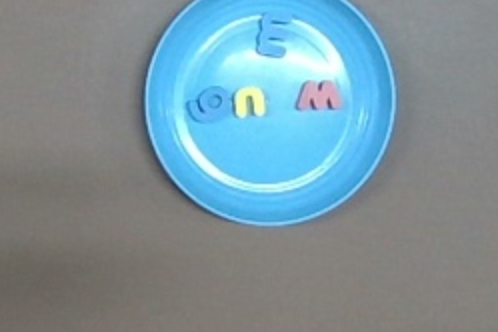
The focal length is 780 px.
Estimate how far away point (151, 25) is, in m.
0.631
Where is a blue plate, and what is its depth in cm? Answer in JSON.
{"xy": [271, 95], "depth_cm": 62.8}
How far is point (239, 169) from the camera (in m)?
0.629
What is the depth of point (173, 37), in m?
0.610
